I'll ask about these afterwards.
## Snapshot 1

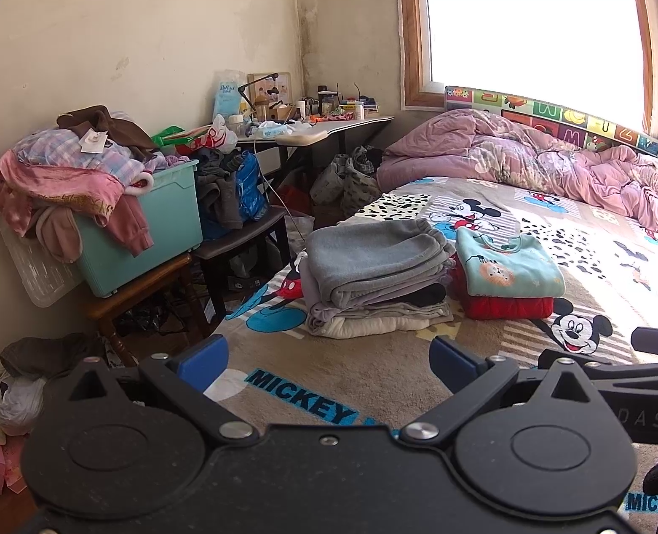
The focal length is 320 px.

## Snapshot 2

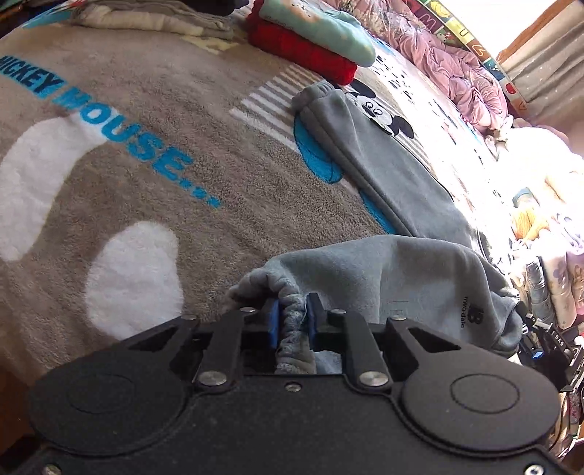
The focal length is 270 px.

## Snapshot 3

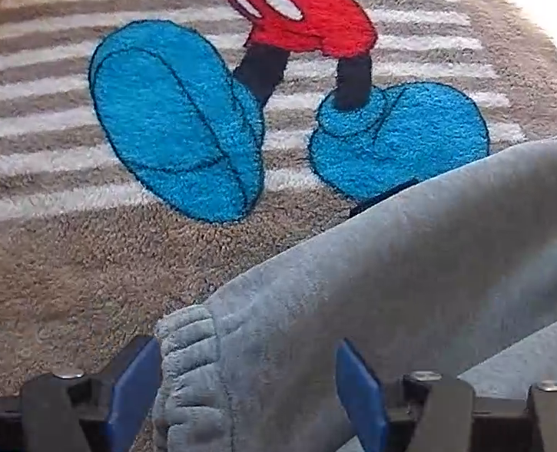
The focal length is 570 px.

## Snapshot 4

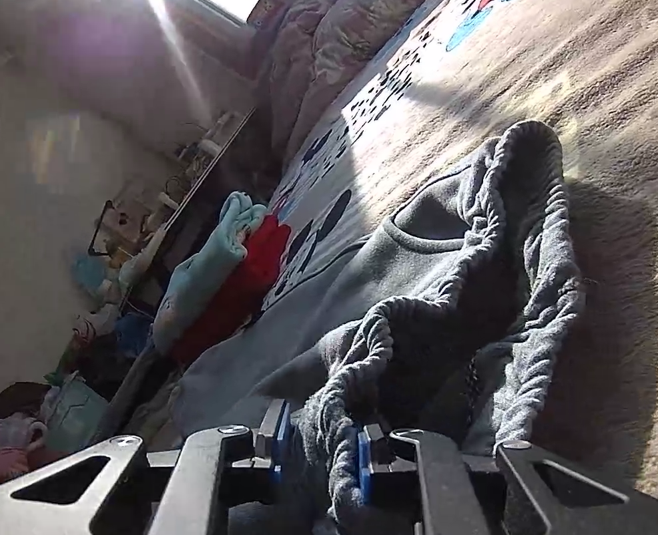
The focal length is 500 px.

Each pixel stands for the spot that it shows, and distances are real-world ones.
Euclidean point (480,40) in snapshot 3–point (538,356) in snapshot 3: 25.0 cm.
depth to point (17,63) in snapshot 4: 222.0 cm.
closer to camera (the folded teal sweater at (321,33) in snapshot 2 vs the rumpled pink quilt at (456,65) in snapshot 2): The folded teal sweater.
